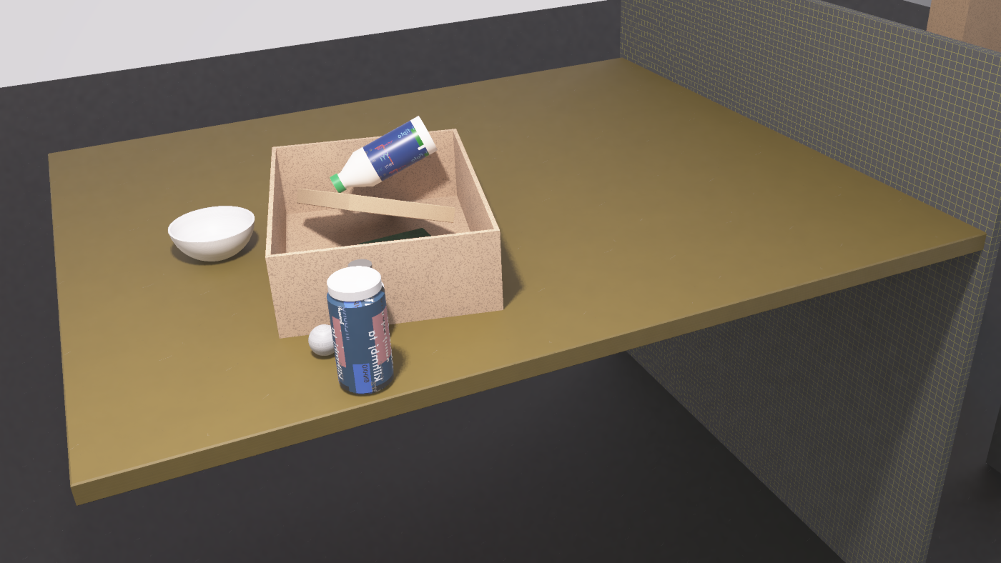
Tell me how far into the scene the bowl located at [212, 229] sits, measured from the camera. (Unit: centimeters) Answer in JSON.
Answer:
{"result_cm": 154}
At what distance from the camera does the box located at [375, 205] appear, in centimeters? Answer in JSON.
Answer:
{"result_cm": 137}
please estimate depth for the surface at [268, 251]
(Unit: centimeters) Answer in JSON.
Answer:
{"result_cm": 124}
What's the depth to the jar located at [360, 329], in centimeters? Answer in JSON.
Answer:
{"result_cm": 111}
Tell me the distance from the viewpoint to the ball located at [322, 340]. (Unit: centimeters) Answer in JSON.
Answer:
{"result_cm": 121}
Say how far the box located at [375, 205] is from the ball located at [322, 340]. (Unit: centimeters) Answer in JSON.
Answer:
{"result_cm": 24}
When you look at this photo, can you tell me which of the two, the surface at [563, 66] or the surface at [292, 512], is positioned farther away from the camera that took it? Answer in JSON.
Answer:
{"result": "surface at [563, 66]"}
